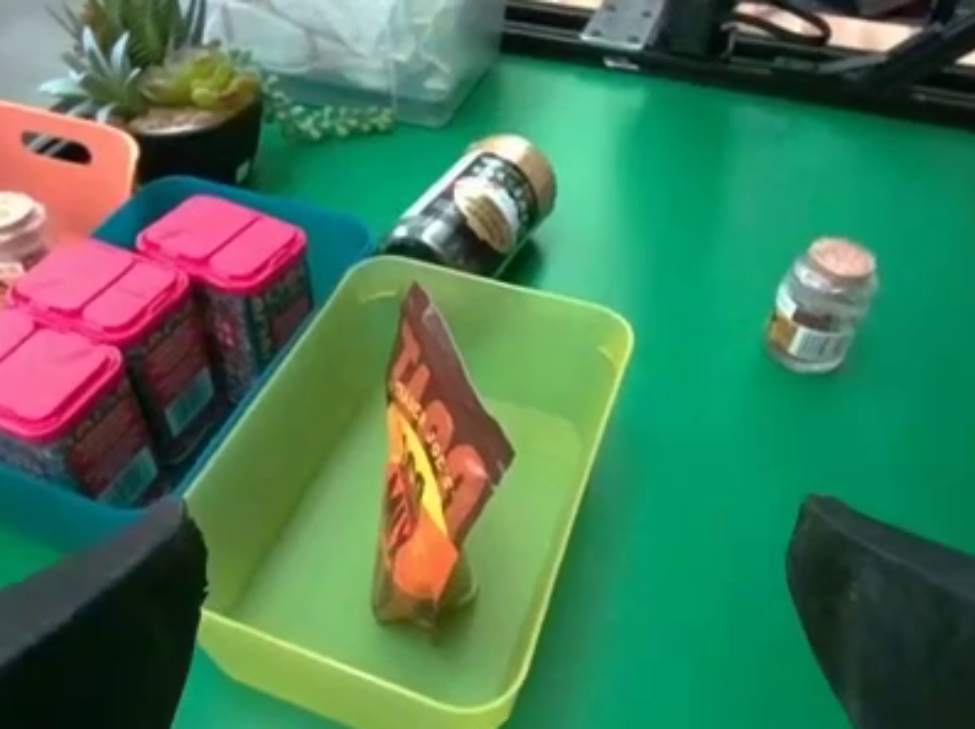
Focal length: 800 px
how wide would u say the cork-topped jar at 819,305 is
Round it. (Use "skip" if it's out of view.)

Just about 0.04m.

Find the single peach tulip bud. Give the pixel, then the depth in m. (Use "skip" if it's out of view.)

skip

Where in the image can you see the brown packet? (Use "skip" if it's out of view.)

428,484

